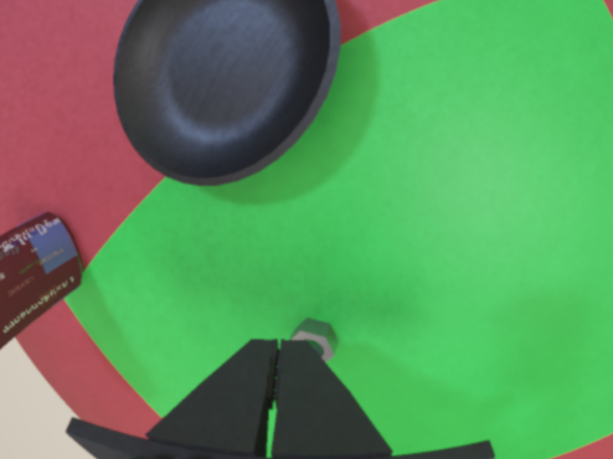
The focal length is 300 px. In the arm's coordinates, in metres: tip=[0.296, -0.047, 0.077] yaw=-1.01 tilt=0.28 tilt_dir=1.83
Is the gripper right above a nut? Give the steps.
Nut: pixel (319, 334)
Spot straight below the gripper: (307, 293)
Gap right in the picture: about 0.008 m
Gap up in the picture: about -0.013 m
Picture right, in the arm's axes = (cos(yaw), sin(yaw)) = (cos(-1.01), sin(-1.01)) = (0.532, -0.847)
Picture up, in the arm's axes = (-sin(yaw), cos(yaw)) = (0.847, 0.532)
Move = gap right * picture right + gap up * picture up = 0.008 * (0.532, -0.847) + (-0.013) * (0.847, 0.532) = (-0.007, -0.014) m
Goal = tip + move = (0.296, -0.047) + (-0.007, -0.014) = (0.289, -0.061) m
Distance to move = sqrt((-0.007)^2 + (-0.014)^2) = 0.016 m
Lined up (within 0.02 m)? 0.016 < 0.02, so yes
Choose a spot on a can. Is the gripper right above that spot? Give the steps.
Can: pixel (8, 289)
Spot straight below the gripper: (307, 293)
Gap right in the picture: about -0.169 m
Gap up in the picture: about 0.006 m
Picture right, in the arm's axes = (cos(yaw), sin(yaw)) = (cos(-1.01), sin(-1.01)) = (0.532, -0.847)
Picture up, in the arm's axes = (-sin(yaw), cos(yaw)) = (0.847, 0.532)
Move = gap right * picture right + gap up * picture up = -0.169 * (0.532, -0.847) + 0.006 * (0.847, 0.532) = (-0.085, 0.146) m
Goal = tip + move = (0.296, -0.047) + (-0.085, 0.146) = (0.211, 0.099) m
Distance to move = sqrt((-0.085)^2 + 0.146^2) = 0.169 m
Lined up (within 0.02 m)? 0.169 >= 0.02, so no
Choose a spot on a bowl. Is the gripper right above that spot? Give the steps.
Bowl: pixel (225, 71)
Spot straight below the gripper: (307, 293)
Gap right in the picture: about -0.031 m
Gap up in the picture: about 0.092 m
Picture right, in the arm's axes = (cos(yaw), sin(yaw)) = (cos(-1.01), sin(-1.01)) = (0.532, -0.847)
Picture up, in the arm's axes = (-sin(yaw), cos(yaw)) = (0.847, 0.532)
Move = gap right * picture right + gap up * picture up = -0.031 * (0.532, -0.847) + 0.092 * (0.847, 0.532) = (0.061, 0.075) m
Goal = tip + move = (0.296, -0.047) + (0.061, 0.075) = (0.357, 0.028) m
Distance to move = sqrt(0.061^2 + 0.075^2) = 0.097 m
Lined up (within 0.02 m)? 0.097 >= 0.02, so no
